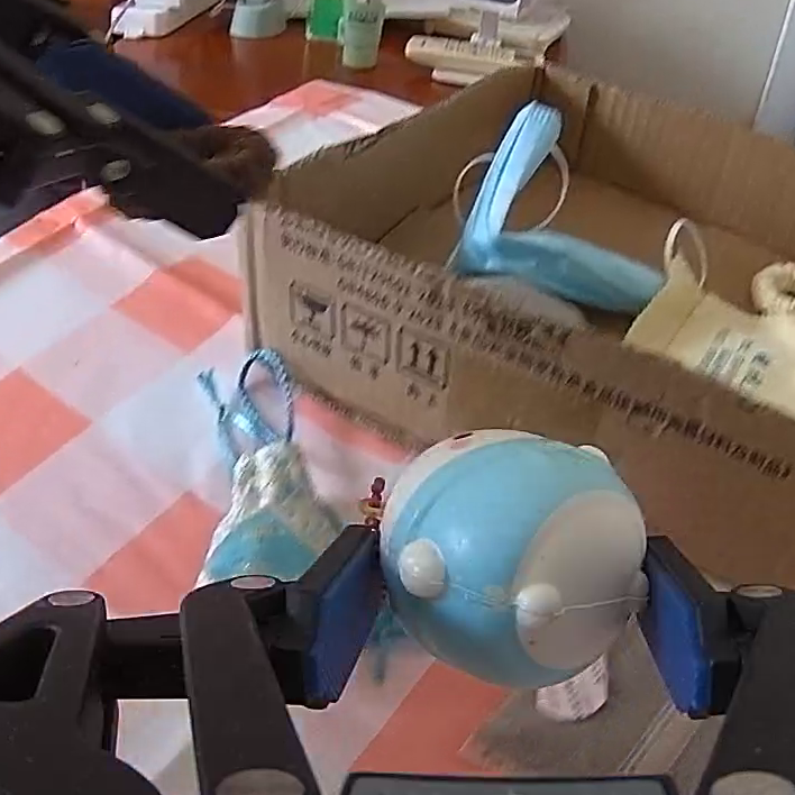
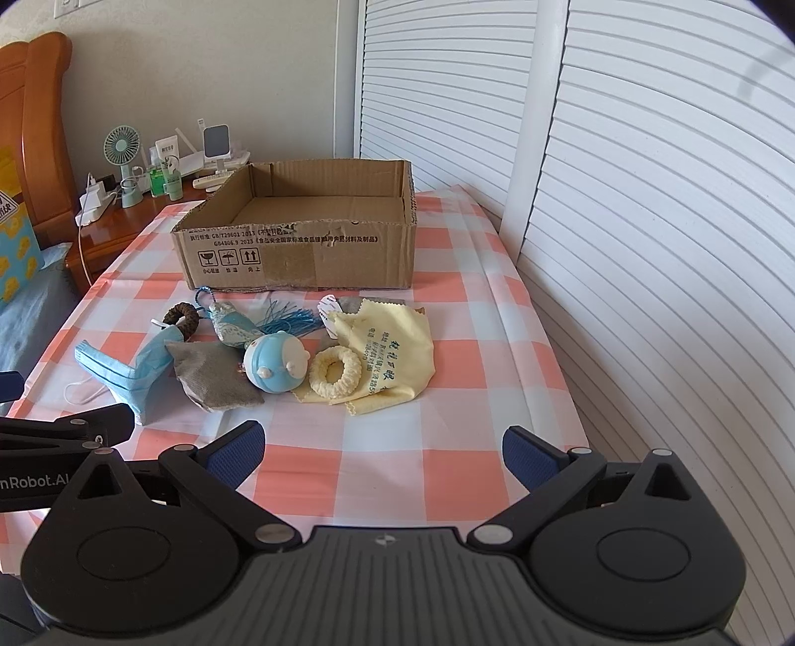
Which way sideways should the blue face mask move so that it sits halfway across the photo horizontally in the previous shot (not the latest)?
left
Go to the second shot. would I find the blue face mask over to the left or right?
left
